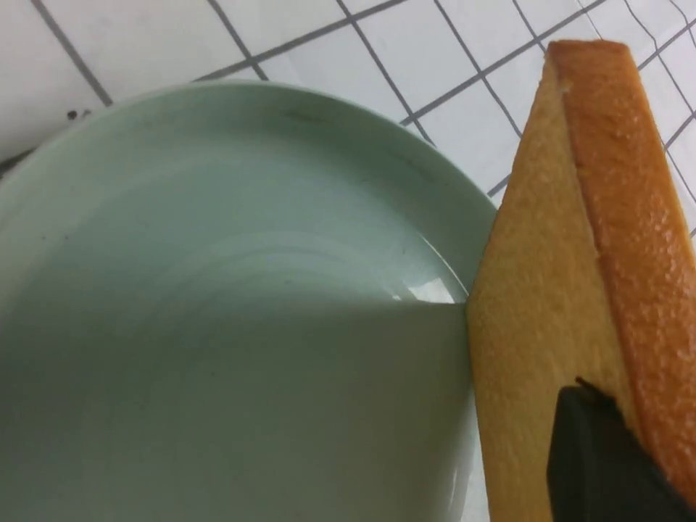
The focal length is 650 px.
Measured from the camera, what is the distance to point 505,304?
15.9 centimetres

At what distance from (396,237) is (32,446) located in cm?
12.0

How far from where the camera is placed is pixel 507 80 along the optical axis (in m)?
0.292

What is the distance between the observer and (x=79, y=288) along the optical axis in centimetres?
16.2

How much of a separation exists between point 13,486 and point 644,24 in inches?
14.93

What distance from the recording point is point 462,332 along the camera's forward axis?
21.8 centimetres

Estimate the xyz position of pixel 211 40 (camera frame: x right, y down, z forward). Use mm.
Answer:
(-45, -72, 218)

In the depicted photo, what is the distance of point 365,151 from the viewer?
0.677 ft

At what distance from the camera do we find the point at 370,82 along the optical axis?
9.88 inches

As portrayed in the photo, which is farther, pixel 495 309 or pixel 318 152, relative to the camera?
pixel 318 152

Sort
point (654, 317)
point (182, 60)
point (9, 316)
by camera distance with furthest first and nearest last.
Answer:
point (182, 60) → point (9, 316) → point (654, 317)

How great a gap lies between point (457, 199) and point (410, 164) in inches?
0.78

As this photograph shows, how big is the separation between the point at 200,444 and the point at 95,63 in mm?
109

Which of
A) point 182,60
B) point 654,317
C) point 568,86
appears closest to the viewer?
point 654,317

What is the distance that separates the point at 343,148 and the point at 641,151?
0.111 metres

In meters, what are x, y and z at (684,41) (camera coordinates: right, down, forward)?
(0.201, -0.131, 0.387)

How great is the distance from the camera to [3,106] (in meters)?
0.166

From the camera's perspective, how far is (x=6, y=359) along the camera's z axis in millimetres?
148

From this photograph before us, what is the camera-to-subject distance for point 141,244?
17.3cm

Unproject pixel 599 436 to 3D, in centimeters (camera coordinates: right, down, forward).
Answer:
(3.4, 2.4, 8.8)

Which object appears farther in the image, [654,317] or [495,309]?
[495,309]

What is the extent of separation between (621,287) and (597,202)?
0.049 ft

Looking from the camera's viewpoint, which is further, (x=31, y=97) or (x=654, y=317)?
(x=31, y=97)
